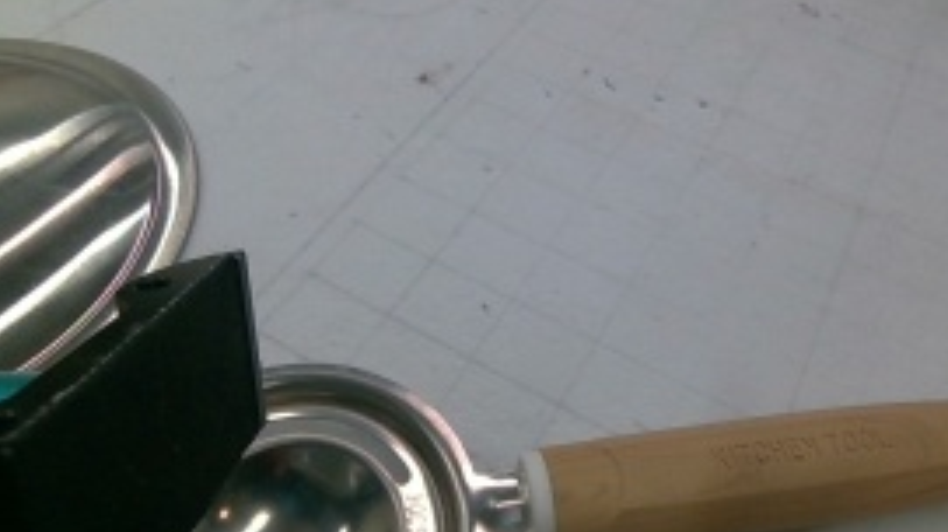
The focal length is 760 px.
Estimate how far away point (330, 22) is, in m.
0.256
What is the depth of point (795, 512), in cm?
14.9
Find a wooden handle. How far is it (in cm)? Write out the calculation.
Position in the image: (778, 474)
Opposite edges: (775, 419), (790, 527)
Span in the image = √((790 - 775)² + (527 - 419)²) = 109 px
Actual span ≈ 2.1 cm
Depth = focal length × actual span / span in the image = 760 × 2.1 / 109 = 14.6 cm
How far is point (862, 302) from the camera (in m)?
0.199
